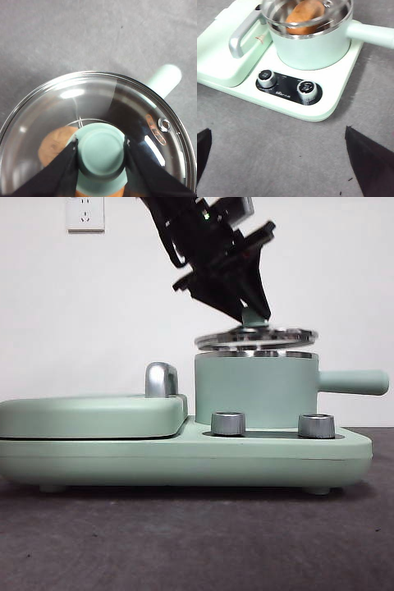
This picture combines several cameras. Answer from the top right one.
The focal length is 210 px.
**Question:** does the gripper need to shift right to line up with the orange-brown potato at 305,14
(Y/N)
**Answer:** Y

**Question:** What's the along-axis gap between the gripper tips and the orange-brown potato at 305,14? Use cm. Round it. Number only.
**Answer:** 29

